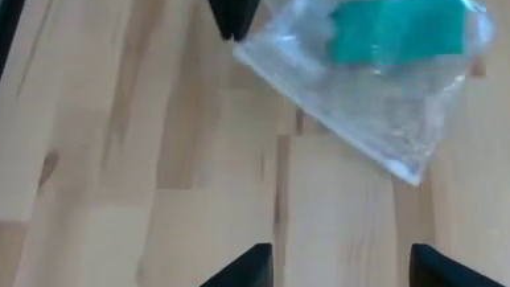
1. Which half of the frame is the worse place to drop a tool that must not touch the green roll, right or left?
right
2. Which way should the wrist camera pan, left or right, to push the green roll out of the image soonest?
left
